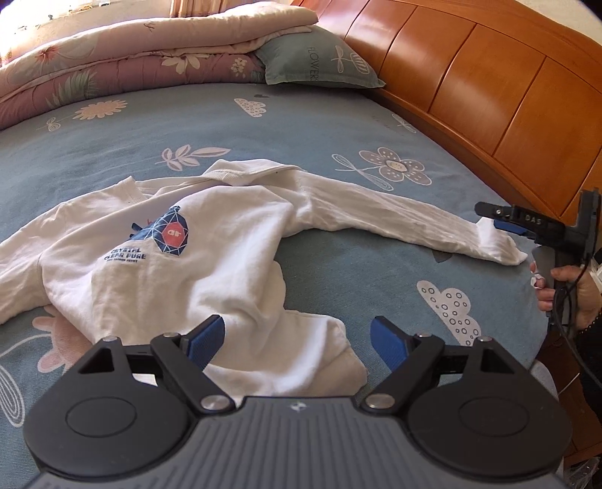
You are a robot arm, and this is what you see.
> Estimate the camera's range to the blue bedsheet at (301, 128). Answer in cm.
56.8 cm.
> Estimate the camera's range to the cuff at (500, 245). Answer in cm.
40.1 cm.
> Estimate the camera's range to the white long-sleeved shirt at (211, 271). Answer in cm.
21.7 cm.
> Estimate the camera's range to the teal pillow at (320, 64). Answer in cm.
73.3 cm.
